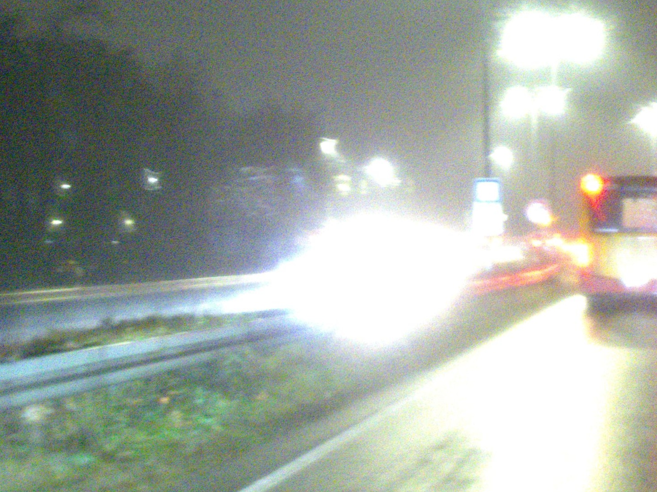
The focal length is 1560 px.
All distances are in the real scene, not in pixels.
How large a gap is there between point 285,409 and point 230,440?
81.9 inches

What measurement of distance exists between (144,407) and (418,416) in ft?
9.24

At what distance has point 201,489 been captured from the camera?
933 cm

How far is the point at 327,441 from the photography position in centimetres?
1171

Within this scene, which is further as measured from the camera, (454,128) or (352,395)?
(454,128)

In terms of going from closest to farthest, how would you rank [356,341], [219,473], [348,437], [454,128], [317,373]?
[219,473] < [348,437] < [317,373] < [356,341] < [454,128]

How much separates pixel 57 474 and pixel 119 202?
1920 millimetres

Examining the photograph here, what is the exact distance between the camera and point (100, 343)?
11449 mm

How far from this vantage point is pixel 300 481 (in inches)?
389

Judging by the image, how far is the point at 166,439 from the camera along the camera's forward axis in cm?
1154

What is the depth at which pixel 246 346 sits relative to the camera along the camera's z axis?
1439 centimetres

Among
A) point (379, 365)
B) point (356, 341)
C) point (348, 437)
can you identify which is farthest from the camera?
point (356, 341)

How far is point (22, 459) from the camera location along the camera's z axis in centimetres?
909

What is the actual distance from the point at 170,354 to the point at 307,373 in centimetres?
435

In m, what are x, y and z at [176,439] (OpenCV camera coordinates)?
(-1.14, 1.44, 11.66)

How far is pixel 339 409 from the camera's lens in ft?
45.6

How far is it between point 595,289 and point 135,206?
2754cm

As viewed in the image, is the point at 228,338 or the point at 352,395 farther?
the point at 352,395

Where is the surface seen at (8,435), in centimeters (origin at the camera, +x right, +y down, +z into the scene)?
(-201, 119, 981)

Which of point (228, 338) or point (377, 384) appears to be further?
point (377, 384)

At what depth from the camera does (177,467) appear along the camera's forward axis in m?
10.3

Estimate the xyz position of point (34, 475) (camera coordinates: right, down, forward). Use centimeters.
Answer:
(-176, 136, 930)

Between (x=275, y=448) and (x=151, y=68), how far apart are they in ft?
12.1
